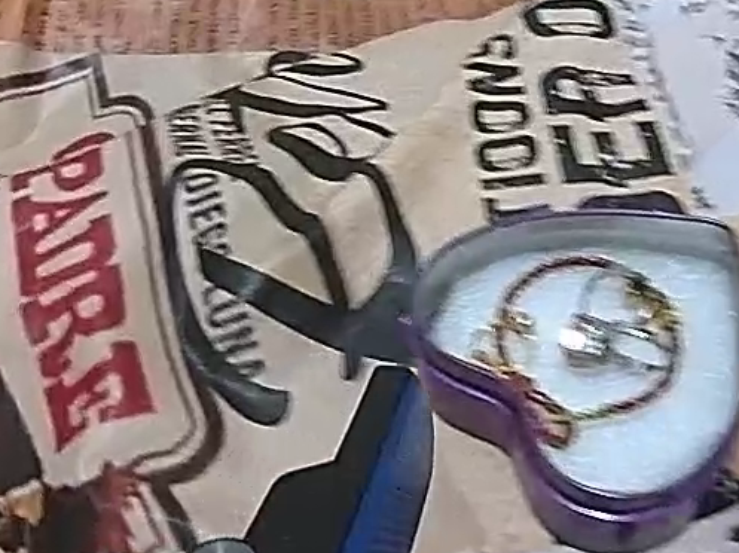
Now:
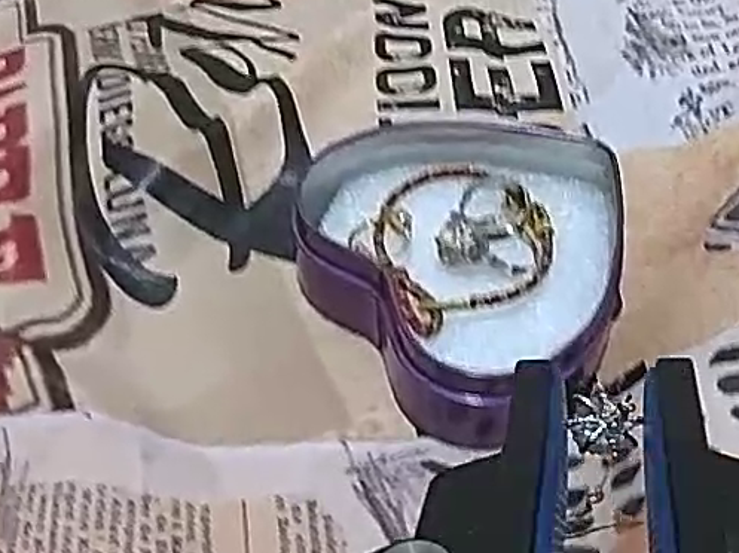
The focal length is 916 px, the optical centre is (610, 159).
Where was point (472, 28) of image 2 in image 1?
[569, 89]
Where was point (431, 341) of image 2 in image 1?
[566, 453]
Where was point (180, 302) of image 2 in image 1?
[295, 417]
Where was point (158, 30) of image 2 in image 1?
[239, 109]
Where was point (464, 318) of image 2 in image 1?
[598, 427]
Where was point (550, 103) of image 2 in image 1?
[659, 167]
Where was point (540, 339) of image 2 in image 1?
[676, 441]
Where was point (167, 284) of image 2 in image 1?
[279, 399]
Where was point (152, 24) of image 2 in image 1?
[232, 102]
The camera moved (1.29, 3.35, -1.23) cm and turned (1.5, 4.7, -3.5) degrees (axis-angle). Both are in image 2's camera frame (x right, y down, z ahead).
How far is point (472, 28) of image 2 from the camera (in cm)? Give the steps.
Match in image 1: (569, 89)
Lens distortion: small
With the camera's turn undone = (569, 89) rotated by (-1.5, -4.7, 3.5) degrees = (497, 108)
Disparity in y = 108 - 28 = 80 px
Pixels from centre = 108 - 159 = -51 px
Depth = (focal length · move down - pixels from centre · move ahead) / disparity = (916 · 3.35 - (-51) · (-1.23)) / 80 = (3068.6 - 62.73) / 80 = 3005.87 / 80 = 37.6 cm
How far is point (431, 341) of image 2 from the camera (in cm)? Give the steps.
Match in image 1: (566, 453)
Lens distortion: too large to triangulate
Depth ≈ 24.4 cm
